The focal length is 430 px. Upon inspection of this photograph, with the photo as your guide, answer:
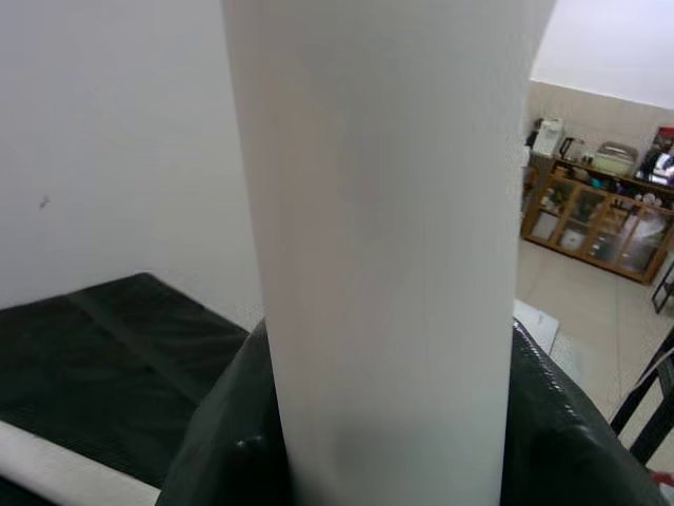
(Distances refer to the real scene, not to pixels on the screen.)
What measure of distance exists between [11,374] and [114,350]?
0.272ft

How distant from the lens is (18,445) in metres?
0.286

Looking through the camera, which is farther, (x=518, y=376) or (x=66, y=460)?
(x=66, y=460)

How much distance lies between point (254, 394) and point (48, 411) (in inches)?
14.76

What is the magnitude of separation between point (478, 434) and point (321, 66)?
0.052 meters

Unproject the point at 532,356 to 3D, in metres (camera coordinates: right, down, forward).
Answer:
(0.030, 0.016, 0.068)

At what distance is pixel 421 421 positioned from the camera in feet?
0.182

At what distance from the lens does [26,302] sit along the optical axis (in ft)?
1.528

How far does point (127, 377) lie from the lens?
397 mm

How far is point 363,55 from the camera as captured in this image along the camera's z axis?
0.050 meters

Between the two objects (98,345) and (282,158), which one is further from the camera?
(98,345)

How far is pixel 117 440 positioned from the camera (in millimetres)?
333

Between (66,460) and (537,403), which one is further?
(66,460)

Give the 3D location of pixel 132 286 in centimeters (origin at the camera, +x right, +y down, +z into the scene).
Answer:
(-26.4, 4.1, 53.6)

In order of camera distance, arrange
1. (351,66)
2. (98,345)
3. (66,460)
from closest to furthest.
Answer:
(351,66) < (66,460) < (98,345)

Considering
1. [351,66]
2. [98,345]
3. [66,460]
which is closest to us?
[351,66]

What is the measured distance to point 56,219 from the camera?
0.456 metres

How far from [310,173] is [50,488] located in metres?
0.320

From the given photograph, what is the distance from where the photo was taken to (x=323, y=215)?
0.057 metres

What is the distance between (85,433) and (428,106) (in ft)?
1.259

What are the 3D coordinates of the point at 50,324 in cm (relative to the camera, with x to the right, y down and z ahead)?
(-30.3, 7.4, 44.1)

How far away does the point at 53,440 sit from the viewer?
0.321 m

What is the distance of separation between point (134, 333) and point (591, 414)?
478 millimetres
